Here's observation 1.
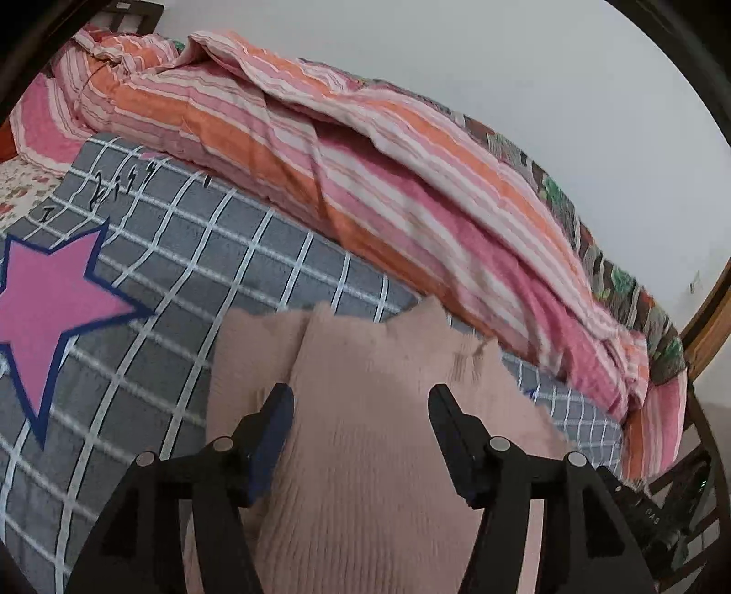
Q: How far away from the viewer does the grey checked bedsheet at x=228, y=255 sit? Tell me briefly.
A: Depth: 20.6 cm.
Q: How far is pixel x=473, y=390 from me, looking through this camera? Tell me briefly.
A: The camera is 25.6 cm from pixel x=473, y=390.
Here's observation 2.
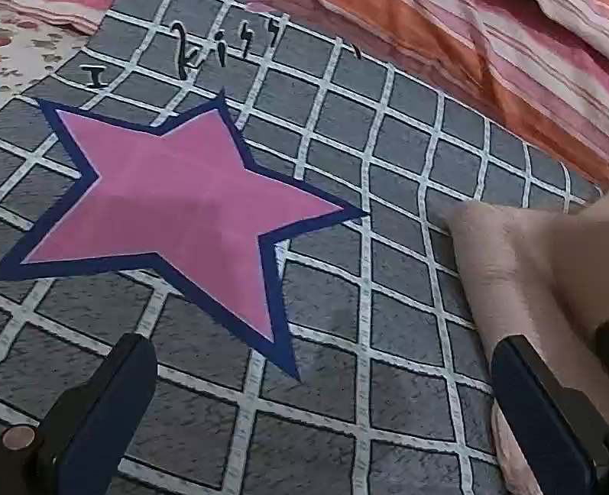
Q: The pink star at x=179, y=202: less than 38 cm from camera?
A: yes
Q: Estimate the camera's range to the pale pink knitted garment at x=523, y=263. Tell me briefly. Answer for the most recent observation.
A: The pale pink knitted garment at x=523, y=263 sits about 23.5 cm away.
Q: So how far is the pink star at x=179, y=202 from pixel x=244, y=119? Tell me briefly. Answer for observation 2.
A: I get 9.9 cm.
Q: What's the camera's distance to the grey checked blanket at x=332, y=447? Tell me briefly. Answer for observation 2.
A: The grey checked blanket at x=332, y=447 sits about 15.1 cm away.
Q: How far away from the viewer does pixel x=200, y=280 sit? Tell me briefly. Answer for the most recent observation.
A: Around 18.6 cm.
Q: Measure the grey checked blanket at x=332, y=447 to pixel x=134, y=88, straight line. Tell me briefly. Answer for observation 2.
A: Somewhere around 23.3 cm.
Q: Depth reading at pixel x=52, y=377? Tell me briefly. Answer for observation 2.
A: 13.1 cm or so.
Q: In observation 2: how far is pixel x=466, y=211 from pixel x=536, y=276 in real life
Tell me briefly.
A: Somewhere around 5.4 cm.
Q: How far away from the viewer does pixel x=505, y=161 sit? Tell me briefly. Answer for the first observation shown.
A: The depth is 31.9 cm.
